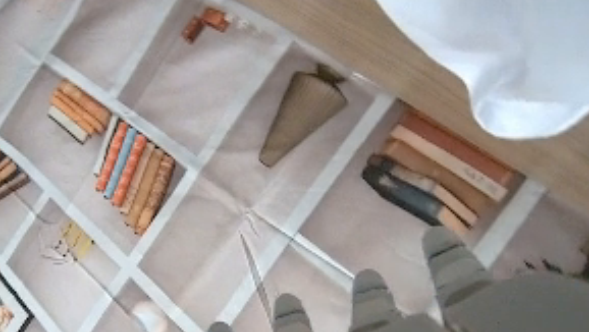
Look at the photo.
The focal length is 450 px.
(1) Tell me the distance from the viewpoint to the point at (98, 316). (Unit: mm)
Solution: Approximately 543 mm.
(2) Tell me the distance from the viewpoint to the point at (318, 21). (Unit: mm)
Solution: Approximately 543 mm.
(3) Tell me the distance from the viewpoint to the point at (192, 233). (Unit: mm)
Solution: Approximately 551 mm.
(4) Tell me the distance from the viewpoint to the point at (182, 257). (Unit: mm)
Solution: Approximately 543 mm.
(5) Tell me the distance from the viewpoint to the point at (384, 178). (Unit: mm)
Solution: Approximately 526 mm.
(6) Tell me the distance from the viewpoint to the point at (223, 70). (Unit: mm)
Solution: Approximately 613 mm.
